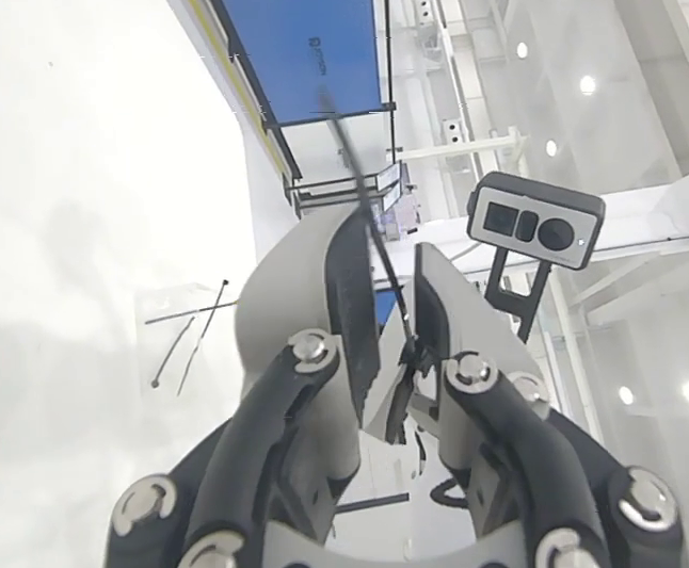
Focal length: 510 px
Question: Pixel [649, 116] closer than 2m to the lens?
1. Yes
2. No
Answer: 2. No

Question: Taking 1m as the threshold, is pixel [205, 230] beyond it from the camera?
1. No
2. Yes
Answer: 1. No

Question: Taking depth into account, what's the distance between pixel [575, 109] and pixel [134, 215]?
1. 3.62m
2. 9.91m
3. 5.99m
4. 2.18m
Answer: 3. 5.99m

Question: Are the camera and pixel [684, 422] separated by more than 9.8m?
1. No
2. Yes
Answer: 1. No

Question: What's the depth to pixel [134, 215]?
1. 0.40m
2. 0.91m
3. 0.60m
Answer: 1. 0.40m

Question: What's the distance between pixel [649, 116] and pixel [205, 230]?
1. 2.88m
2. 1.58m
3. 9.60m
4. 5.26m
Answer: 4. 5.26m

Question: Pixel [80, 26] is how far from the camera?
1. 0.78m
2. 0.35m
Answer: 2. 0.35m

